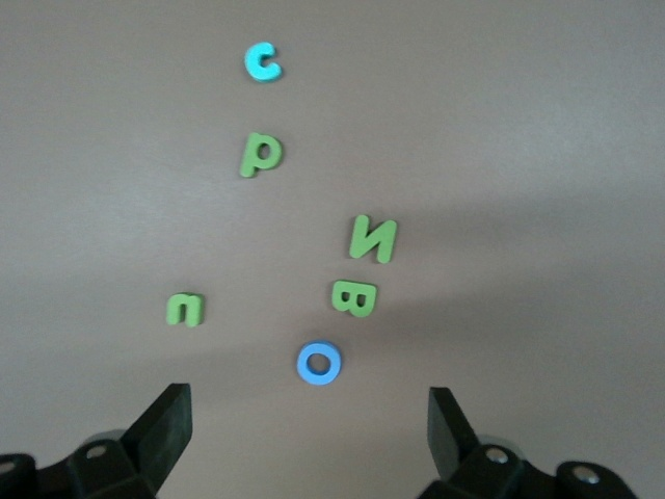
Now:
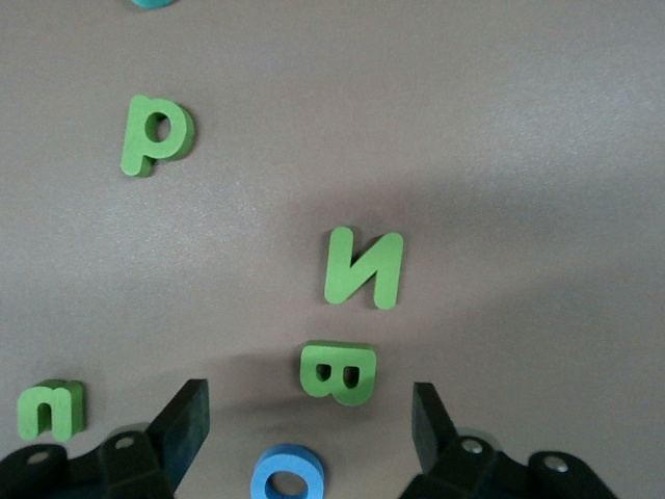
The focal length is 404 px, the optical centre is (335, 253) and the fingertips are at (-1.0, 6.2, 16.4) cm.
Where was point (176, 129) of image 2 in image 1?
[273, 152]
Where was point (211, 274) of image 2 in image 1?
[284, 236]
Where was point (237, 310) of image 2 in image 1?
[297, 258]
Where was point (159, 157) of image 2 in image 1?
[262, 168]
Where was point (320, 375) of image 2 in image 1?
[343, 298]
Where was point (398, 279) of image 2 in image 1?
[392, 247]
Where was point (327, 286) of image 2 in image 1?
[351, 248]
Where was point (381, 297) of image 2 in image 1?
[381, 257]
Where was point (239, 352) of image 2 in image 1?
[296, 283]
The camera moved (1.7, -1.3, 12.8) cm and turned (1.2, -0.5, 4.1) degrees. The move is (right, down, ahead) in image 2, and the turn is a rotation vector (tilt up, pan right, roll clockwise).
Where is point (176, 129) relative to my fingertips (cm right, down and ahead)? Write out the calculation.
In image 1: (273, 152)
Lens distortion: small
With the camera's turn undone = (273, 152) rotated by (-1.2, 0.5, -4.1) degrees = (270, 166)
Parallax in x = 270 − 176 = 94 px
Pixels from centre = 270 − 335 = -65 px
Depth = (focal length × move right − pixels from centre × move ahead) / parallax = (404 × 1.7 − (-65) × 12.8) / 94 = (686.8 − (-832)) / 94 = 1518.8 / 94 = 16.2 cm
Right of the camera = (x − centre x) × depth / focal length = (176 − 335) × 16.2 / 404 = -6.4 cm
Down from the camera = (y − centre y) × depth / focal length = (129 − 253) × 16.2 / 404 = -5.0 cm
From the fingertips = (right, down, depth) − fingertips = (-6.4, -5.0, 16.2) − (-1.0, 6.2, 16.4) = (-5.4, -11.2, -0.2) cm
Between the fingers? no
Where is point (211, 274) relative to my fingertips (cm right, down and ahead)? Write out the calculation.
In image 1: (284, 236)
Lens distortion: small
With the camera's turn undone = (284, 236) rotated by (-1.2, 0.5, -4.1) degrees = (287, 248)
Parallax in x = 287 − 211 = 76 px
Pixels from centre = 287 − 335 = -48 px
Depth = (focal length × move right − pixels from centre × move ahead) / parallax = (404 × 1.7 − (-48) × 12.8) / 76 = (686.8 − (-614.4)) / 76 = 1301.2 / 76 = 17.1 cm
Right of the camera = (x − centre x) × depth / focal length = (211 − 335) × 17.1 / 404 = -5.2 cm
Down from the camera = (y − centre y) × depth / focal length = (274 − 253) × 17.1 / 404 = 0.9 cm
From the fingertips = (right, down, depth) − fingertips = (-5.2, 0.9, 17.1) − (-1.0, 6.2, 16.4) = (-4.2, -5.3, 0.7) cm
Between the fingers? no
